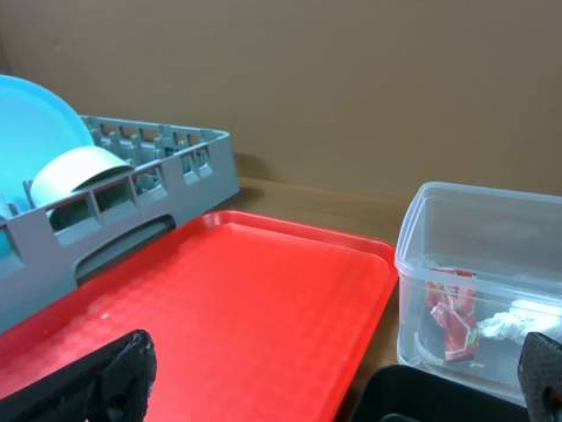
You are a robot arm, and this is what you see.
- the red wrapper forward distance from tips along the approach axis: 150 millimetres
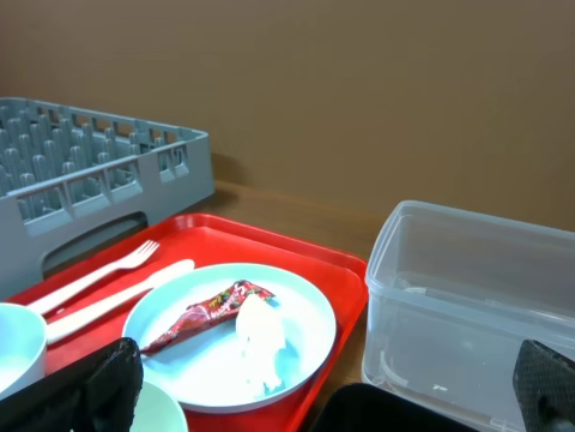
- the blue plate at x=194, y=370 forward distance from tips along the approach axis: 163 millimetres
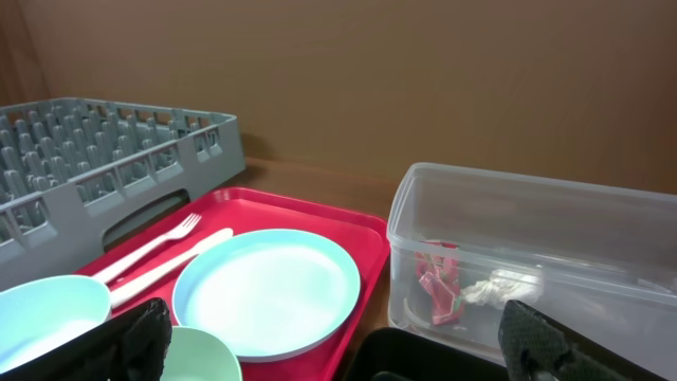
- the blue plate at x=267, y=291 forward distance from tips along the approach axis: 209 millimetres
